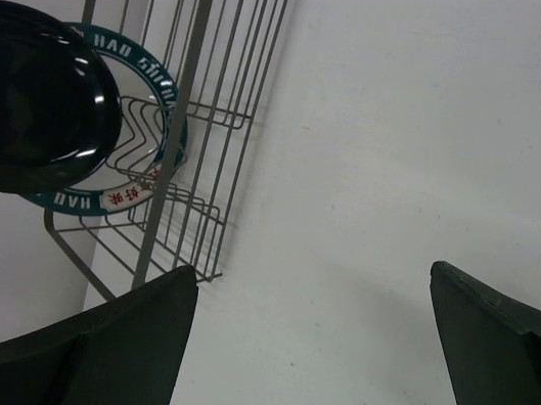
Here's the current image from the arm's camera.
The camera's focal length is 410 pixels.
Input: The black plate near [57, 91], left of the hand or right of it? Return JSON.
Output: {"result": "left"}
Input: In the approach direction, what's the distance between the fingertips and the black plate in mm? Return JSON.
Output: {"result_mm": 233}
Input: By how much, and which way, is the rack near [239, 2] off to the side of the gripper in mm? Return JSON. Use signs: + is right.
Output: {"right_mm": -81}
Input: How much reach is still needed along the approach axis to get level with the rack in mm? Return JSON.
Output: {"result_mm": 348}
